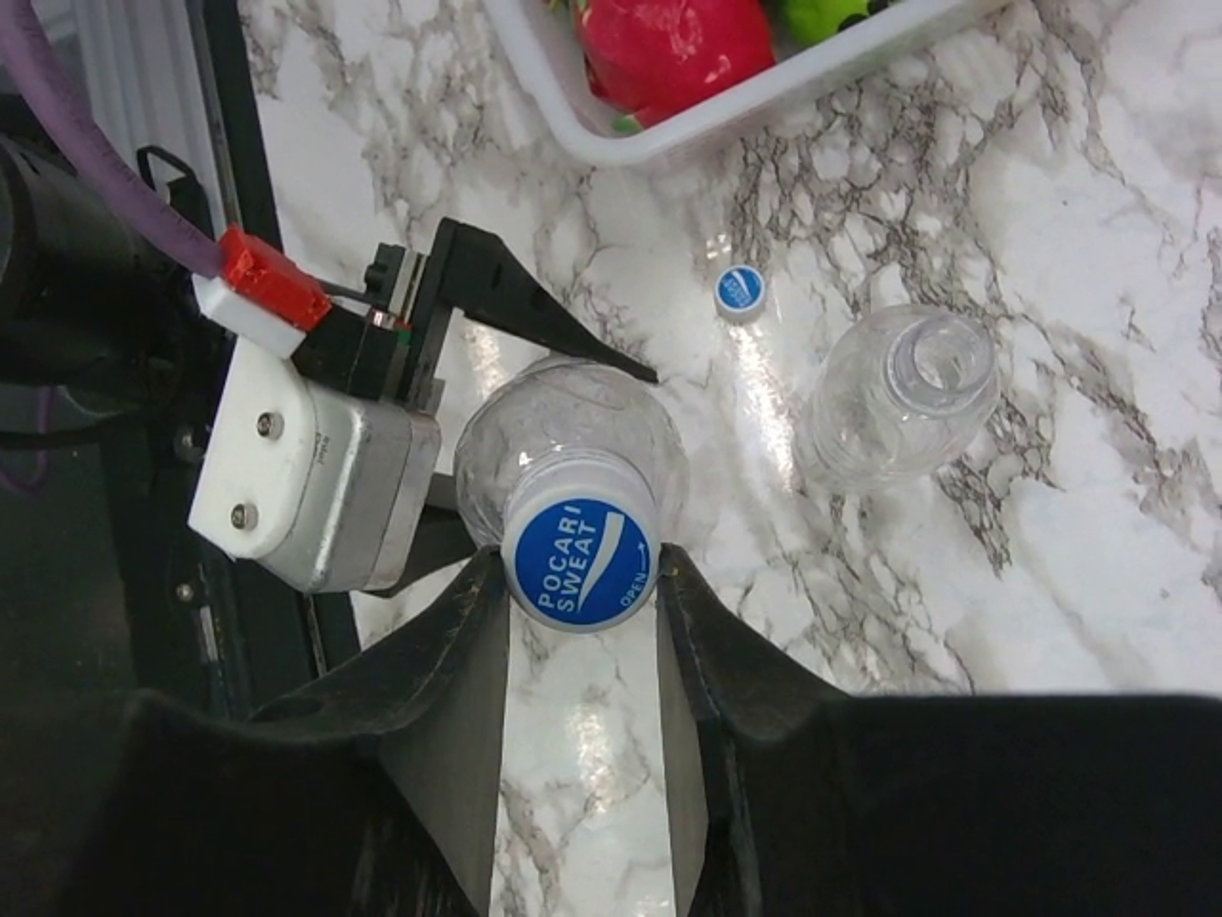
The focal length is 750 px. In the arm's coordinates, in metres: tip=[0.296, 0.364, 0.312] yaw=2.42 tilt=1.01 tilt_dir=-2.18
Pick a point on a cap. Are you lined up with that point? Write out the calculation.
Cap: at (583, 545)
Where the gripper would land, going straight down: (585, 561)
Gap right in the picture ≈ 0.004 m
Gap up in the picture ≈ 0.003 m
Picture right, in the arm's axes = (cos(yaw), sin(yaw)) = (cos(2.42), sin(2.42)) = (-0.751, 0.661)
Picture up, in the arm's axes = (-sin(yaw), cos(yaw)) = (-0.661, -0.751)
Move = gap right × picture right + gap up × picture up = 0.004 × (-0.751, 0.661) + 0.003 × (-0.661, -0.751) = (-0.005, 0.000) m
Goal = tip + move = (0.296, 0.364) + (-0.005, 0.000) = (0.291, 0.364) m
Length of the move = √((-0.005)² + 0.000²) = 0.005 m
Lined up (within 0.02 m)? 0.005 < 0.02, so yes
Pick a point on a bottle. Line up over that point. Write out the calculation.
Bottle: at (905, 386)
Where the gripper would land, going straight down: (585, 561)
Gap right in the picture ≈ 0.083 m
Gap up in the picture ≈ 0.053 m
Picture right, in the arm's axes = (cos(yaw), sin(yaw)) = (cos(2.42), sin(2.42)) = (-0.751, 0.661)
Picture up, in the arm's axes = (-sin(yaw), cos(yaw)) = (-0.661, -0.751)
Move = gap right × picture right + gap up × picture up = 0.083 × (-0.751, 0.661) + 0.053 × (-0.661, -0.751) = (-0.097, 0.015) m
Goal = tip + move = (0.296, 0.364) + (-0.097, 0.015) = (0.199, 0.379) m
Length of the move = √((-0.097)² + 0.015²) = 0.098 m
Lined up before moving (within 0.02 m)? 0.098 ≥ 0.02, so no
